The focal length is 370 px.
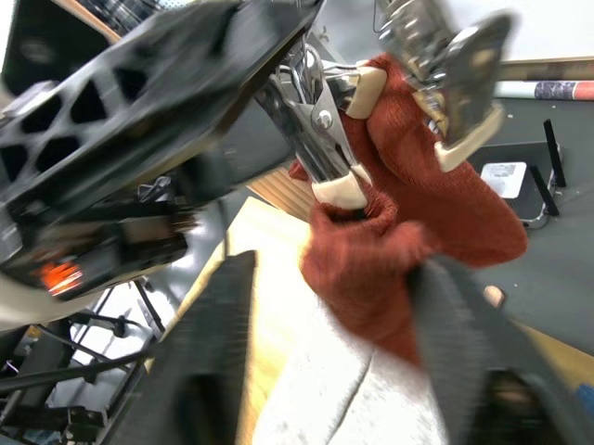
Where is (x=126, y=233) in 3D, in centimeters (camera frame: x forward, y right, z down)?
(10.4, -4.8, 0.3)

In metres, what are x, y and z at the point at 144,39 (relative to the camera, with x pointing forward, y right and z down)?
(0.069, -0.029, -0.035)

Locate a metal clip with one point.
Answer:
(320, 130)

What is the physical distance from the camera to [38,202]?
0.077 meters

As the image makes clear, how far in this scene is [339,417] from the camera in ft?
0.886

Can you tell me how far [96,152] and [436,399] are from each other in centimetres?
8.4

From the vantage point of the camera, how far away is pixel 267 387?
1.146ft

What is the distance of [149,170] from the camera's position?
7.3 cm

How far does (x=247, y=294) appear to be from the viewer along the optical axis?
79mm

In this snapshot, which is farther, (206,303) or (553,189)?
(553,189)

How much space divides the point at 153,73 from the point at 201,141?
0.015 meters

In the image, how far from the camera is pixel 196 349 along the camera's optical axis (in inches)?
2.45

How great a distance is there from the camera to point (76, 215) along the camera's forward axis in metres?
0.081

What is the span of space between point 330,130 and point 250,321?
0.181 feet

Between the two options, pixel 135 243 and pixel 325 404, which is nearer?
pixel 135 243

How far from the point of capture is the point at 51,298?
0.114m

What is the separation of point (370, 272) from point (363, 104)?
66 mm

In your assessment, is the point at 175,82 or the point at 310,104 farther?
the point at 310,104
